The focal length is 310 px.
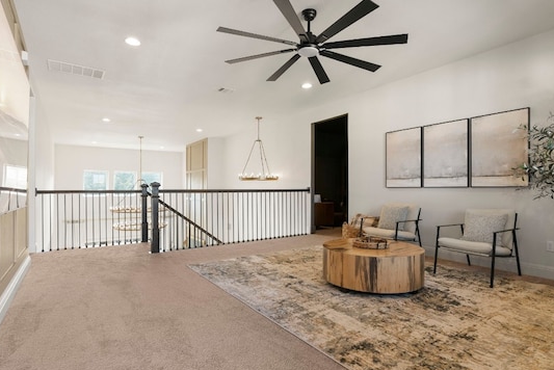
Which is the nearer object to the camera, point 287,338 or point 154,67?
point 287,338

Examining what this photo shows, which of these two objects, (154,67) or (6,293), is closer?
(6,293)

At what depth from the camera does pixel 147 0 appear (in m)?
2.99

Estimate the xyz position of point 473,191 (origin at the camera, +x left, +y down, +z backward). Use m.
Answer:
(-2.73, 0.10, -4.34)

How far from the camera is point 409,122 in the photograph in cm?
512

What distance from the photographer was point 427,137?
483cm

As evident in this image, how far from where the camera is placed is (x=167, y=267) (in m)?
4.10

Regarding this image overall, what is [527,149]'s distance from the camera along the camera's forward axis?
12.4 ft

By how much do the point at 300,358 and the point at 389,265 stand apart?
1413 millimetres

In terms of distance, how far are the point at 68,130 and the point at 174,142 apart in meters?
3.44

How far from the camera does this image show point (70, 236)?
1103cm

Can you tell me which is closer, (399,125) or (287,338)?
(287,338)

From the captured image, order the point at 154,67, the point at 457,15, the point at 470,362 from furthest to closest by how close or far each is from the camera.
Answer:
the point at 154,67 > the point at 457,15 > the point at 470,362

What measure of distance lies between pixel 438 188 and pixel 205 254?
3769 mm

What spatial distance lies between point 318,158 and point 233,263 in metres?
5.66

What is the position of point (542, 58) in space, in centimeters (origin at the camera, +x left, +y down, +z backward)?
(-316, -150, -374)

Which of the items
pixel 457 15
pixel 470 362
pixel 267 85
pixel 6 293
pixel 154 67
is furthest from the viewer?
pixel 267 85

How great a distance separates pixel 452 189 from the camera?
4.57 m

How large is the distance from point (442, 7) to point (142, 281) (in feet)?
14.2

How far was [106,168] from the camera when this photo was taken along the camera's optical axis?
492 inches

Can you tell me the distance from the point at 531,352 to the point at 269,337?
1693mm

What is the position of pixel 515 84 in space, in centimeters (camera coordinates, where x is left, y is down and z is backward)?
(-300, -126, -395)

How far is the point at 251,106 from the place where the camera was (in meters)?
6.83
